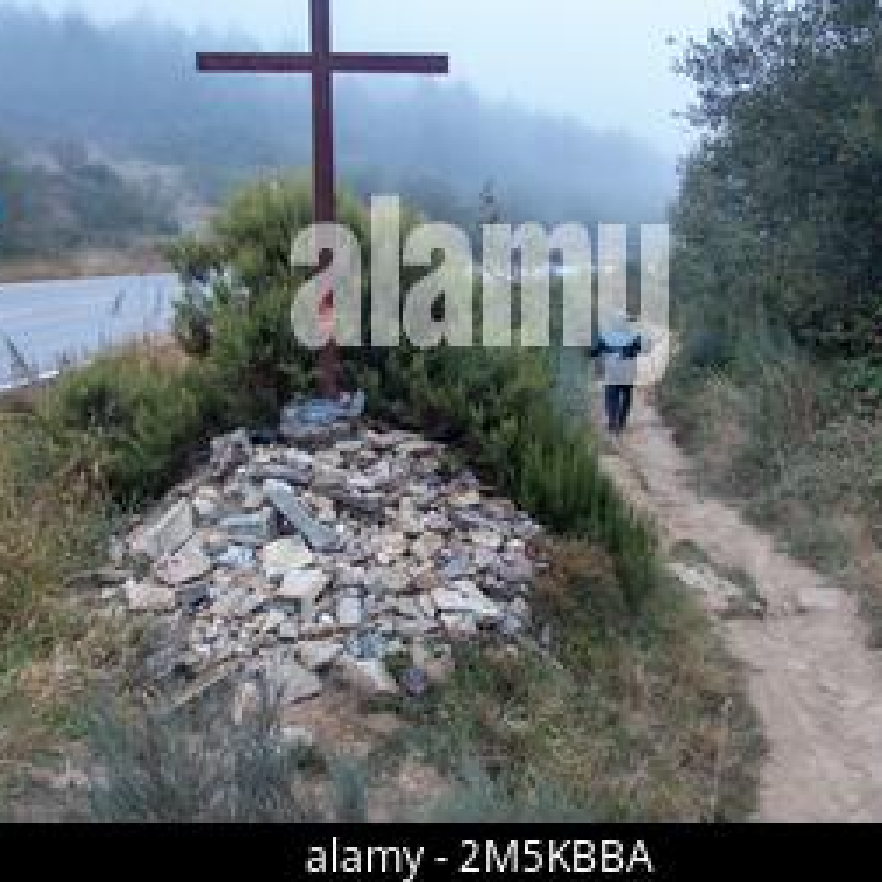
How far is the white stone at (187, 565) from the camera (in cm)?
524.8
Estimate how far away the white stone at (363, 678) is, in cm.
468.4
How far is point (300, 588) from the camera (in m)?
5.072
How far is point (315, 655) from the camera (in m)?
4.754
